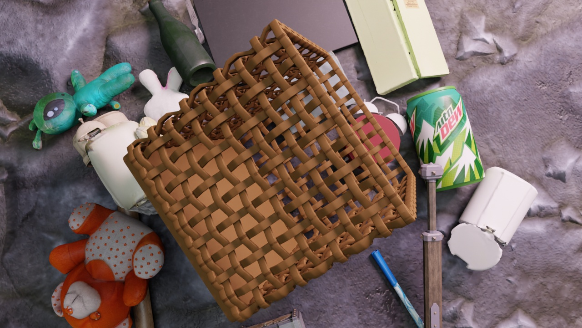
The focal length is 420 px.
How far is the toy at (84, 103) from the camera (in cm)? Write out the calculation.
Edges: (29, 129), (133, 75)
Physical size ≈ 18.5 cm
Size in pixels = √((133 - 29)² + (129 - 75)²) = 117 px
Distance = focal length · physical size / size in pixels = 420 · 18.5 / 117 = 66.4 cm
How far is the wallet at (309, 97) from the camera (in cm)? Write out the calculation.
Edges: (277, 110), (340, 80)
Physical size ≈ 11.1 cm
Size in pixels = √((340 - 277)² + (110 - 80)²) = 70 px
Distance = focal length · physical size / size in pixels = 420 · 11.1 / 70 = 66.6 cm
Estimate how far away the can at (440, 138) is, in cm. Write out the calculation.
Edges: (428, 90), (458, 187)
Physical size ≈ 15.2 cm
Size in pixels = √((458 - 428)² + (187 - 90)²) = 102 px
Distance = focal length · physical size / size in pixels = 420 · 15.2 / 102 = 62.6 cm
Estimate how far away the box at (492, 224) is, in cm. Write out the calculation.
Edges: (519, 177), (467, 268)
Physical size ≈ 15.3 cm
Size in pixels = √((519 - 467)² + (268 - 177)²) = 105 px
Distance = focal length · physical size / size in pixels = 420 · 15.3 / 105 = 61.2 cm
